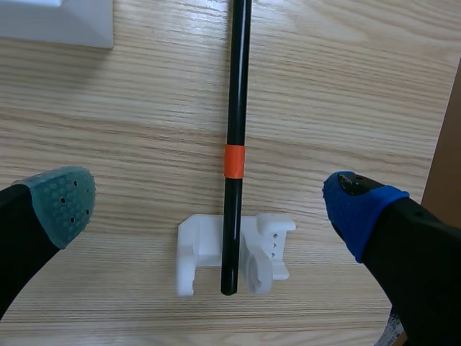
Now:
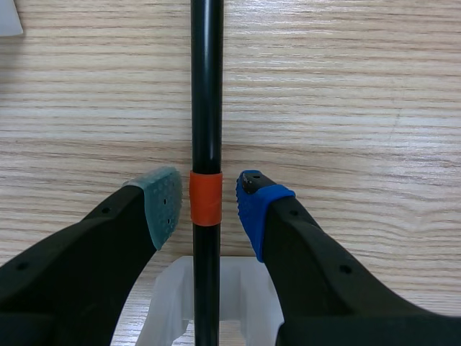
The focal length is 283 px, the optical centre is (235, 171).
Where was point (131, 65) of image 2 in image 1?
[180, 77]
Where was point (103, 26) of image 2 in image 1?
[166, 51]
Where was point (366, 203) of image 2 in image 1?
[317, 180]
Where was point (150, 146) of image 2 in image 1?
[183, 131]
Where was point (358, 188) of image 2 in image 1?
[312, 170]
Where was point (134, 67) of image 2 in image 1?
[182, 78]
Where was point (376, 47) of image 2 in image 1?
[324, 85]
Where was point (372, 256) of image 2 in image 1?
[319, 218]
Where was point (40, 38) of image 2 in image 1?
[122, 52]
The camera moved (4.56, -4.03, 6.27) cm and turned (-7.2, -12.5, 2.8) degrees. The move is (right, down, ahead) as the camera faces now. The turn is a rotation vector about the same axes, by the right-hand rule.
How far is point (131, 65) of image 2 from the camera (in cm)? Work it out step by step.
Match in image 1: (180, 77)
Lens distortion: small
Corrected for the turn = (180, 77) rotated by (7.2, 12.5, -2.8) degrees = (236, 39)
Parallax in x = 236 - 131 = 105 px
Pixels from centre = 236 - 235 = 1 px
Depth = (focal length * move right - pixels from centre * move ahead) / parallax = (283 * 4.56 - 1 * 6.27) / 105 = (1290.48 - 6.27) / 105 = 1284.21 / 105 = 12.2 cm
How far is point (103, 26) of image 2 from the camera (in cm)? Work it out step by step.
Match in image 1: (166, 51)
Lens distortion: small
Corrected for the turn = (166, 51) rotated by (7.2, 12.5, -2.8) degrees = (220, 13)
Parallax in x = 220 - 103 = 117 px
Pixels from centre = 220 - 235 = -15 px
Depth = (focal length * move right - pixels from centre * move ahead) / parallax = (283 * 4.56 - (-15) * 6.27) / 117 = (1290.48 - (-94.05)) / 117 = 1384.53 / 117 = 11.8 cm
